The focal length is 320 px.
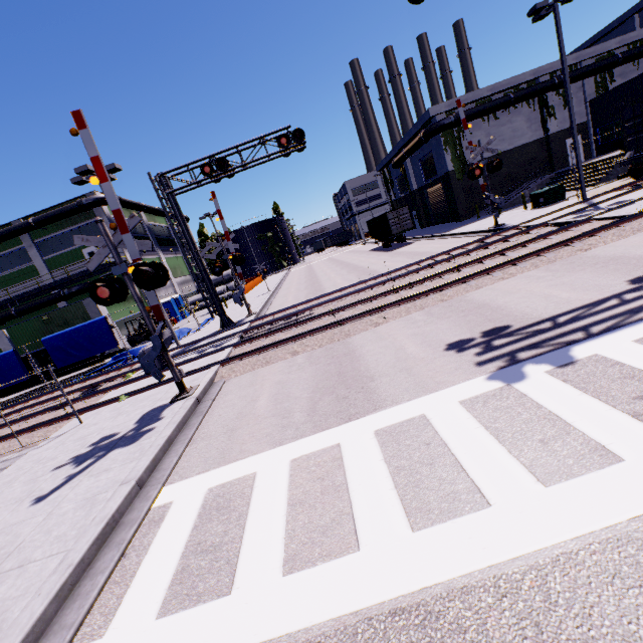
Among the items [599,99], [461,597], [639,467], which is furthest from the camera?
[599,99]

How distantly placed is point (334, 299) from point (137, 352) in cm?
1406

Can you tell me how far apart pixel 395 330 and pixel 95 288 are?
8053 millimetres

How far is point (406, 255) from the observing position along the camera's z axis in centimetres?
2391

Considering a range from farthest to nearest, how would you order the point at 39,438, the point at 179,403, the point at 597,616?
the point at 39,438
the point at 179,403
the point at 597,616

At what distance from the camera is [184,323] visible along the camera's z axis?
109 ft

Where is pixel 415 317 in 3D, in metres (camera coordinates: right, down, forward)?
(2.80, -0.10, 9.59)

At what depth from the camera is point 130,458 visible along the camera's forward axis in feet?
21.5

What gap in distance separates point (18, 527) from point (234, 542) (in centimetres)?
445

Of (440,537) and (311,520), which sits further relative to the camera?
(311,520)

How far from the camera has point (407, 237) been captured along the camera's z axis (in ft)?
119

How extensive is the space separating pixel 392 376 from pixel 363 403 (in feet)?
3.29

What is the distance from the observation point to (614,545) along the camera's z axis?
257 centimetres

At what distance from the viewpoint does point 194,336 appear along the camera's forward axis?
2031cm

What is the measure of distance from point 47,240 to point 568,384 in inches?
1708

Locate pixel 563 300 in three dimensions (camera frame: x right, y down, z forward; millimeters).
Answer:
(5399, -460, 7184)

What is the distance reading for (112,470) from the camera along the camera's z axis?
6309 mm

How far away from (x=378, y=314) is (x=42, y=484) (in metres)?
9.52

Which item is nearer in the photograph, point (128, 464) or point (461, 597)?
point (461, 597)

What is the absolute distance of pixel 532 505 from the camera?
10.1ft

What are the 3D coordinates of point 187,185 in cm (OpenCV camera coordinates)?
(-698, -709, 1673)

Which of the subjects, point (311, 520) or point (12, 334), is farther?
point (12, 334)

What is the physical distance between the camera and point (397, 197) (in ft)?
156
